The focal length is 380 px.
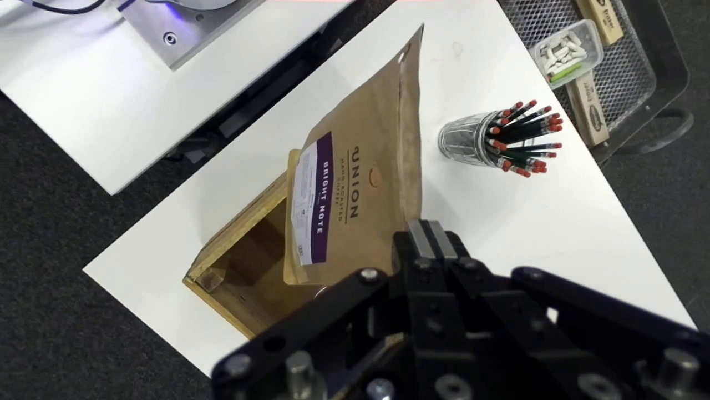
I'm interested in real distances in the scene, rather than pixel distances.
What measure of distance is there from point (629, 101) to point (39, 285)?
1.709 meters

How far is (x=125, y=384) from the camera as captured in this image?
1317 mm

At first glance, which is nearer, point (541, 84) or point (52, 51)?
point (52, 51)

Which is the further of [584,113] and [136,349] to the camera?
[136,349]

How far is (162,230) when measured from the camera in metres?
0.555

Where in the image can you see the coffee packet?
(363, 166)

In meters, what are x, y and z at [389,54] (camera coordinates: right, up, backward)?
(0.062, 0.225, -0.591)

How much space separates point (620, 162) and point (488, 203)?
50.88 inches

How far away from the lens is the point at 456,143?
0.563 meters

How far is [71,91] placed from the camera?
0.493 meters

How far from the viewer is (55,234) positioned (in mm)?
1204

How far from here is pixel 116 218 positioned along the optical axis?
1233 mm

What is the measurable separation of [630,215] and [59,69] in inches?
77.51

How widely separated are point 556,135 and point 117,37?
70.3 cm

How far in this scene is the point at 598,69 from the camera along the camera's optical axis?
0.780 metres

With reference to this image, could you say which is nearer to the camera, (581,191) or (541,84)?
(541,84)

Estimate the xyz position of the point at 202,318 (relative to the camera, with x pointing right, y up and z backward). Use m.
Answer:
(-0.227, -0.183, -0.586)

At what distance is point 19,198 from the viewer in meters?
1.171
